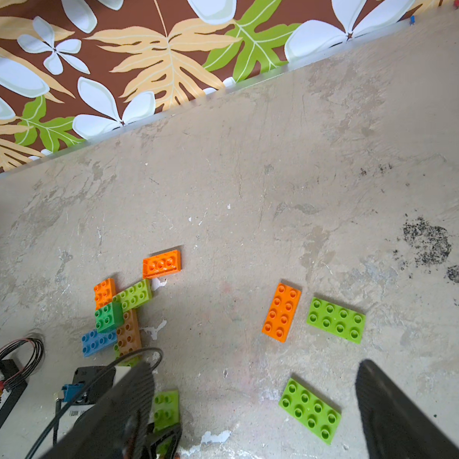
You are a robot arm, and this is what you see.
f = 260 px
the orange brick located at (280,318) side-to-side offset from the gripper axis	3 cm right
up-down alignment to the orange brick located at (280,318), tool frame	16 cm down
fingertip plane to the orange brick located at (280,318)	19 cm
